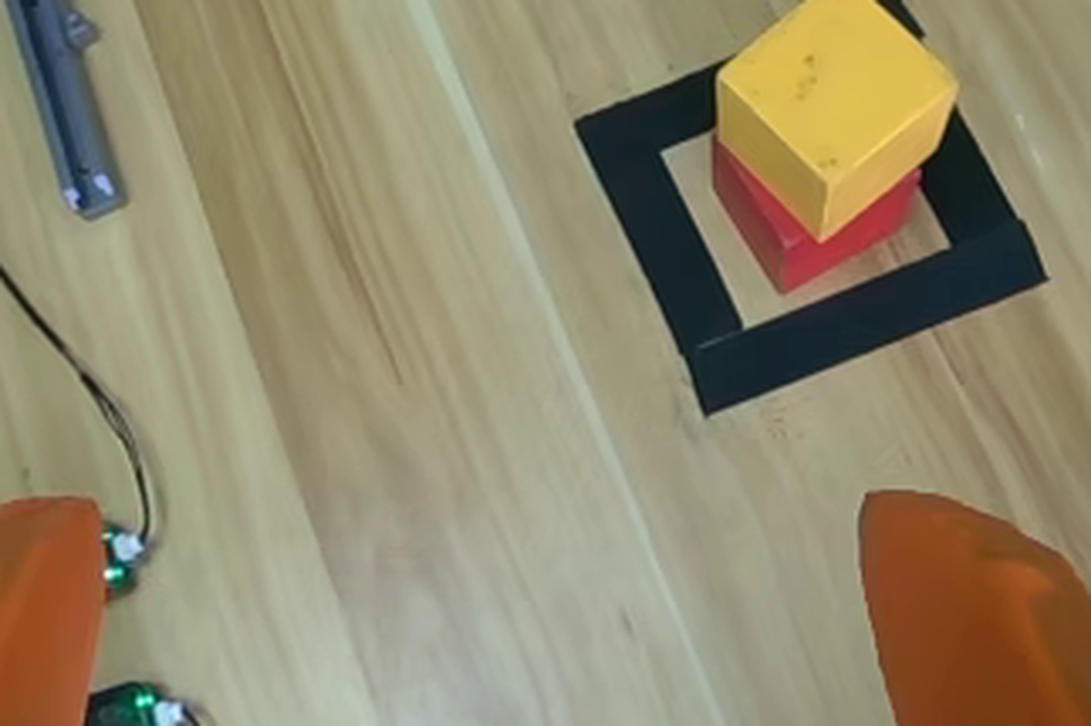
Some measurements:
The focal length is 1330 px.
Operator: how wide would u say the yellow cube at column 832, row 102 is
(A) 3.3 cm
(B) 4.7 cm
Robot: (B)
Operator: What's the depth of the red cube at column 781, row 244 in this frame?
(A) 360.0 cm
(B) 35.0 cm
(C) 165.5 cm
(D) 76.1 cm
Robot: (B)
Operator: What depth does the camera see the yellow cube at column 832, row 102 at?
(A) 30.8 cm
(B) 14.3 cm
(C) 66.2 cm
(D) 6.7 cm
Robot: (A)
